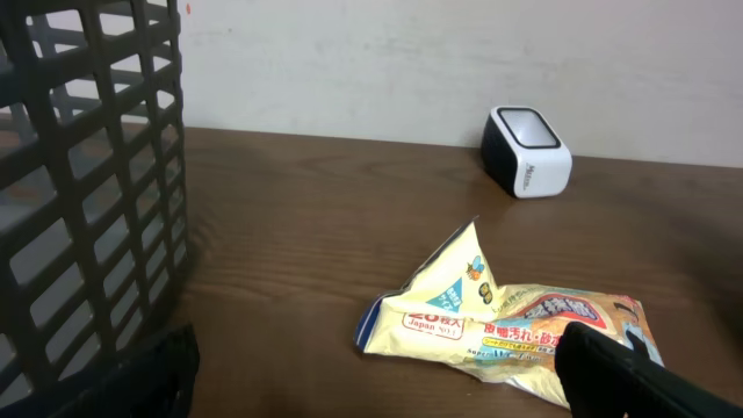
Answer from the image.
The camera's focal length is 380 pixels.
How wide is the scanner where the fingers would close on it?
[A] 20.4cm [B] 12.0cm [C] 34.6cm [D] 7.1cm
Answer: [B] 12.0cm
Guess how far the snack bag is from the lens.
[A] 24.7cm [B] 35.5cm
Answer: [A] 24.7cm
